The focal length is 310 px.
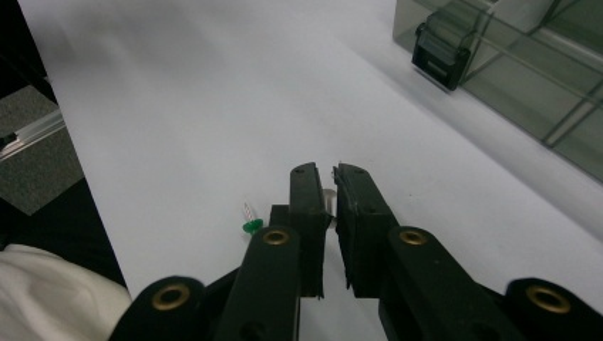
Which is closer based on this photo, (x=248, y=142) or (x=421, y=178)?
(x=421, y=178)

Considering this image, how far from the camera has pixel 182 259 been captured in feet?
0.437

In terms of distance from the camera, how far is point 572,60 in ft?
0.342

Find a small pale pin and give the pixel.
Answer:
[329,195]

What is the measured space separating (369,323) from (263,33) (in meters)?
0.173

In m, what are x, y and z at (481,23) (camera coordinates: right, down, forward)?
(0.072, -0.058, 0.122)

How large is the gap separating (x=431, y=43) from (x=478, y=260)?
96 mm

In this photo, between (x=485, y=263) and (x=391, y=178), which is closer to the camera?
(x=485, y=263)

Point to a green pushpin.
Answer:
(249, 225)

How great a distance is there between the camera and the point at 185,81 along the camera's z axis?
0.185m

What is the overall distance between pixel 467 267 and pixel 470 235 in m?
0.013

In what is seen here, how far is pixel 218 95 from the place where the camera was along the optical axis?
0.576 feet

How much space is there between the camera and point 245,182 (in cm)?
14.7

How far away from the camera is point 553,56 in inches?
4.24

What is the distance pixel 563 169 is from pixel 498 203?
33 mm

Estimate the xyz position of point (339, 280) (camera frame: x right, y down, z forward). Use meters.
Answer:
(0.015, 0.043, 0.121)

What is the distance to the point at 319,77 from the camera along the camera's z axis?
0.172 meters

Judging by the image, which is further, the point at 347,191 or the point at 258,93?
the point at 258,93

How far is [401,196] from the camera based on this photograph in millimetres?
134
